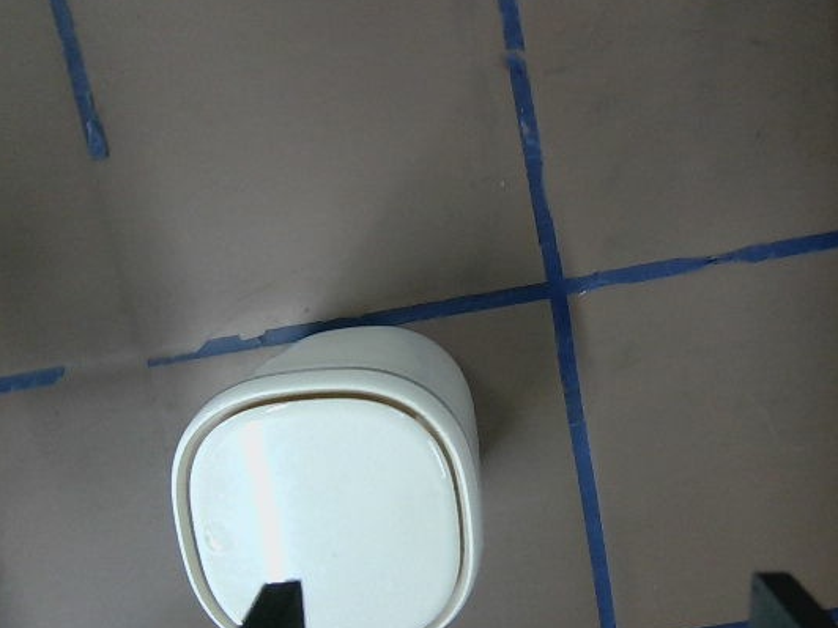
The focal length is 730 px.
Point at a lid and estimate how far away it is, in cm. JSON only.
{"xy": [330, 495], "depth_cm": 30.6}
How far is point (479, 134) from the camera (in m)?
0.408
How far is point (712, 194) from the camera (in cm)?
41.1
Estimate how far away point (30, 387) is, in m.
0.448
